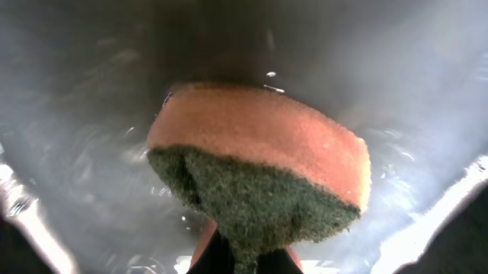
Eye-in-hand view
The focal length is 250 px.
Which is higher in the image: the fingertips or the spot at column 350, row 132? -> The spot at column 350, row 132.
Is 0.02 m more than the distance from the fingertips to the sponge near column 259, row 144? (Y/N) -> N.
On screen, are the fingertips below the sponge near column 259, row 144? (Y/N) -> Y.
